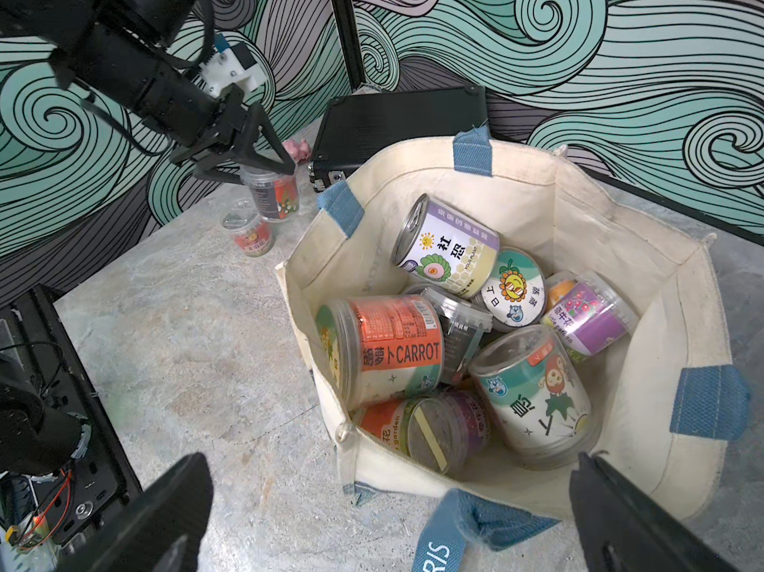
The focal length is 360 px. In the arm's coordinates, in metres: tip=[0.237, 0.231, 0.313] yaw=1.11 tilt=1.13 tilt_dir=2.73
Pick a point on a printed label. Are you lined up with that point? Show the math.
Printed label: pixel (452, 255)
Where the gripper would land if lowered vertically: (428, 546)
Error right in the picture ≈ 0.036 m
Error up in the picture ≈ 0.199 m
Picture right, in the arm's axes = (cos(yaw), sin(yaw)) = (cos(1.11), sin(1.11)) = (0.445, 0.896)
Picture up, in the arm's axes = (-sin(yaw), cos(yaw)) = (-0.896, 0.445)
Move = error right * picture right + error up * picture up = 0.036 * (0.445, 0.896) + 0.199 * (-0.896, 0.445) = (-0.162, 0.121) m
New position = tip + move = (0.237, 0.231) + (-0.162, 0.121) = (0.075, 0.352) m
Length of the move = sqrt((-0.162)^2 + 0.121^2) = 0.202 m
Lined up (within 0.02 m)? 0.202 >= 0.02, so no
